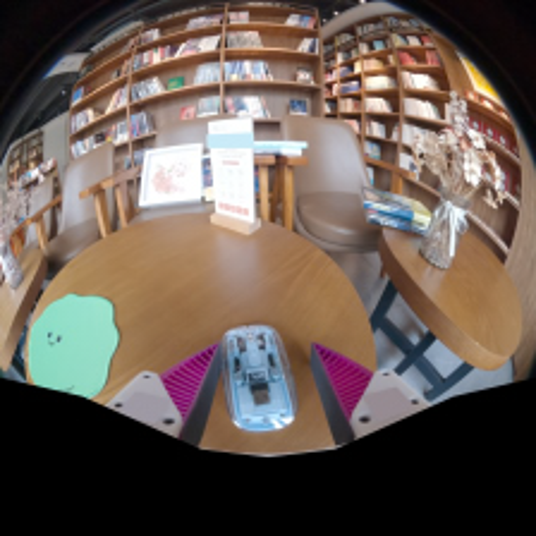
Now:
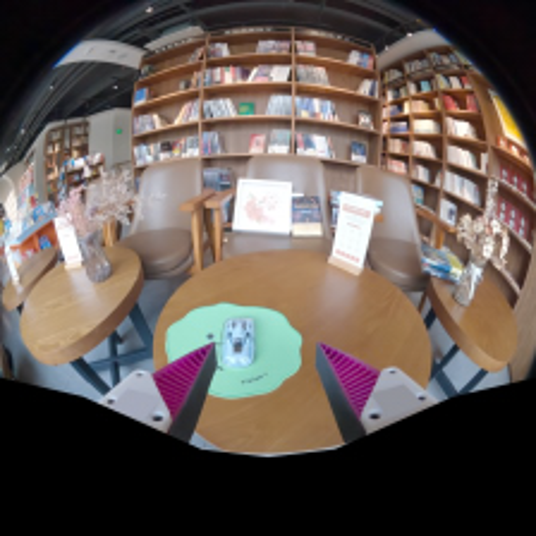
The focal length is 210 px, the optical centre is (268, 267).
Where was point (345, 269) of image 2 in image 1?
[232, 227]
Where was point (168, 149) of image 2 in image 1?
[101, 139]
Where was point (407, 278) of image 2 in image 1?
[352, 235]
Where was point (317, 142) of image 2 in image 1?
[249, 103]
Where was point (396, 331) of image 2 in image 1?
[292, 326]
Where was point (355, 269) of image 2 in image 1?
[245, 225]
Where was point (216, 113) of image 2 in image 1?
[143, 94]
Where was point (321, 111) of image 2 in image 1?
[253, 72]
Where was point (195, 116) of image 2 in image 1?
[123, 101]
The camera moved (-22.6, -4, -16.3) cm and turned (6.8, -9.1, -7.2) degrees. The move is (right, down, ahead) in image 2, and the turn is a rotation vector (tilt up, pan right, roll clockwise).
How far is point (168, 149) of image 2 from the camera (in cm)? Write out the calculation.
In image 1: (101, 139)
Lens distortion: too large to triangulate
Depth by eye: about 177.3 cm
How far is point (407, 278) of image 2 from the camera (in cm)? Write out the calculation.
In image 1: (352, 235)
Lens distortion: too large to triangulate
Depth by eye: about 76.8 cm
